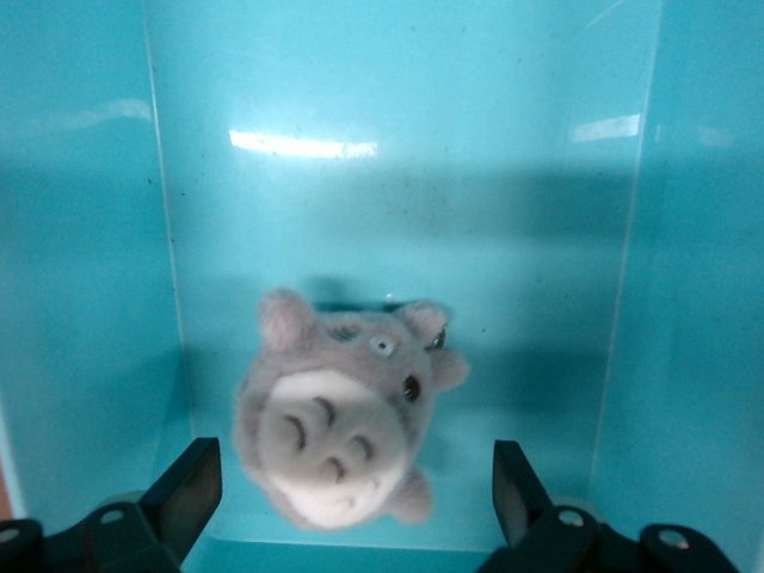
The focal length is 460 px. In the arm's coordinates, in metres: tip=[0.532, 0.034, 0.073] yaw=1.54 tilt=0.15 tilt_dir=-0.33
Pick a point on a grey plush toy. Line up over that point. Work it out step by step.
Grey plush toy: pixel (340, 412)
Where the gripper would land: (357, 462)
Gap right in the picture ≈ -0.006 m
Gap up in the picture ≈ 0.017 m
Picture right, in the arm's axes = (cos(yaw), sin(yaw)) = (cos(1.54), sin(1.54)) = (0.031, 1.000)
Picture up, in the arm's axes = (-sin(yaw), cos(yaw)) = (-1.000, 0.031)
Move = gap right × picture right + gap up × picture up = -0.006 × (0.031, 1.000) + 0.017 × (-1.000, 0.031) = (-0.017, -0.005) m
Target = tip + move = (0.532, 0.034) + (-0.017, -0.005) = (0.515, 0.029) m
Length of the move = √((-0.017)² + (-0.005)²) = 0.018 m
Lined up before the move (within 0.02 m)? 0.018 < 0.02, so yes
